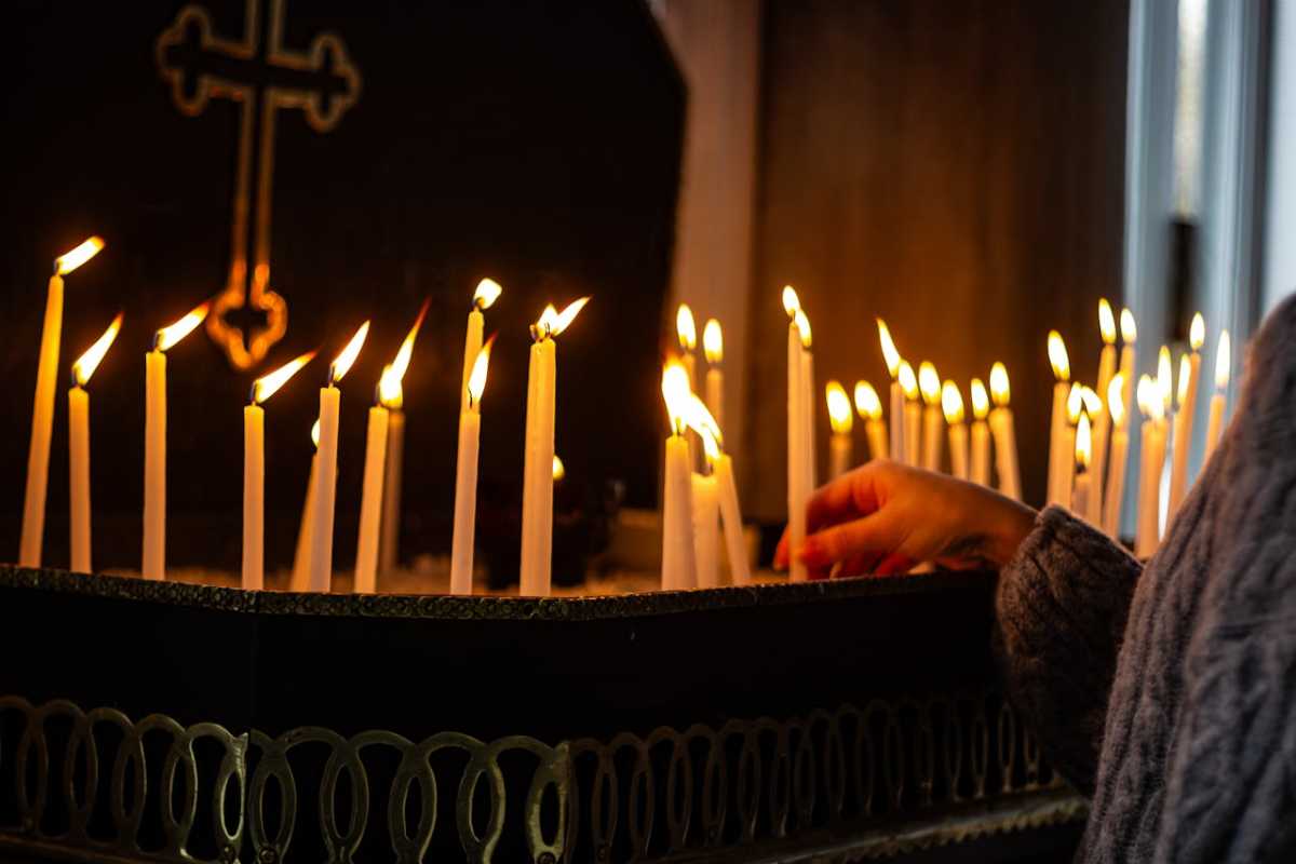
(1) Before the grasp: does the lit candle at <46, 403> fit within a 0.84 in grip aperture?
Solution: Yes
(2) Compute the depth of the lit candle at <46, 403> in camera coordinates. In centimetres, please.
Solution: Close to 126.3 cm.
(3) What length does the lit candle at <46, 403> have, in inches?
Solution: I'd guess 7.1 in.
